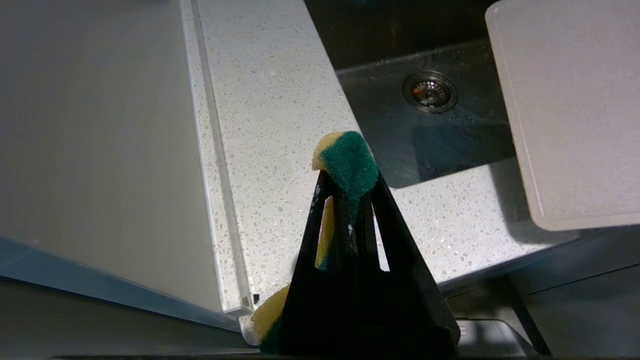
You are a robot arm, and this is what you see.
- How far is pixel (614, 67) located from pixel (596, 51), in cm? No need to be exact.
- roughly 2 cm
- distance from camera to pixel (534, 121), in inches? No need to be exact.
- roughly 12 in
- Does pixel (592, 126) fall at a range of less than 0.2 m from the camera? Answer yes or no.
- no
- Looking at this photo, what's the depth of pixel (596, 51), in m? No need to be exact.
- roughly 0.29 m
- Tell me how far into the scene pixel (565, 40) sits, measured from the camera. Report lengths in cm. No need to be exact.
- roughly 30 cm
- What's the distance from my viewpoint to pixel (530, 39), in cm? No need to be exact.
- roughly 32 cm
